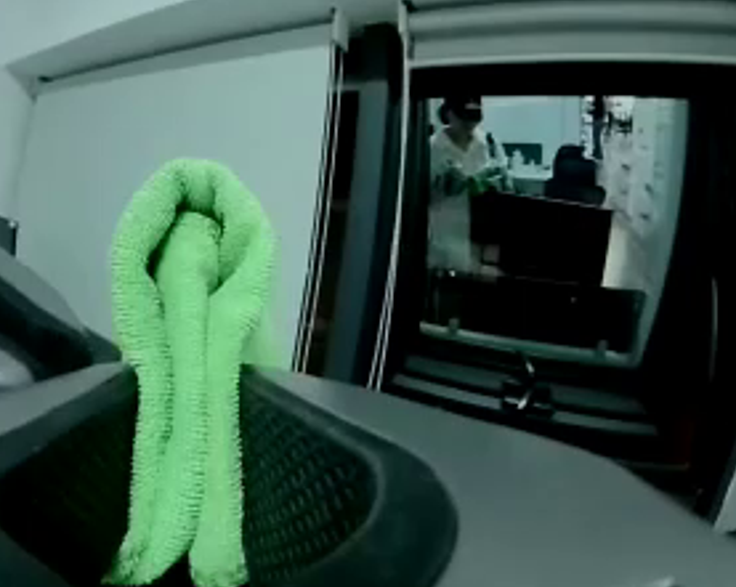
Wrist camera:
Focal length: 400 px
How far do you reckon the spot at 51,274 is from the spot at 155,314 in cm?
Answer:
131.8cm
Find the distance between the spot at 216,320 and the camera. (Unit: cm)
Answer:
10.1cm
Is the spot at 51,274 in front of the spot at 333,330, as seen from the camera?
Answer:
no
In this picture, how far from the camera is the spot at 83,59 in cm?
Answer:
90.8cm
Say which is nearer to the lens: the spot at 155,314 or the spot at 203,22.
Answer:
the spot at 155,314
Depth reading at the spot at 237,378 in cm?
Answer:
10.4cm
The spot at 333,330 from the spot at 216,320, distance in cm?
Answer:
79.1cm
Checking: how far is the spot at 203,22 from the spot at 237,378 in cm?
Answer:
98.0cm
